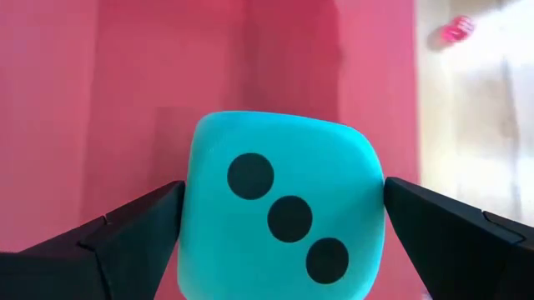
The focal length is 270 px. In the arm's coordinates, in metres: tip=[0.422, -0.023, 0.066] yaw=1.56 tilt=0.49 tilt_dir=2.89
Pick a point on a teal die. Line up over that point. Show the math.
Teal die: at (284, 209)
Going straight down, the gripper lands at: (291, 194)
Error right in the picture ≈ -0.005 m
Error up in the picture ≈ -0.005 m
Picture right, in the arm's axes = (cos(yaw), sin(yaw)) = (cos(1.56), sin(1.56)) = (0.011, 1.000)
Picture up, in the arm's axes = (-sin(yaw), cos(yaw)) = (-1.000, 0.011)
Move = error right × picture right + error up × picture up = -0.005 × (0.011, 1.000) + (-0.005) × (-1.000, 0.011) = (0.005, -0.005) m
Goal = tip + move = (0.422, -0.023) + (0.005, -0.005) = (0.427, -0.028) m
Length of the move = √(0.005² + (-0.005)²) = 0.007 m
Lined up already (within 0.02 m)? 0.007 < 0.02, so yes
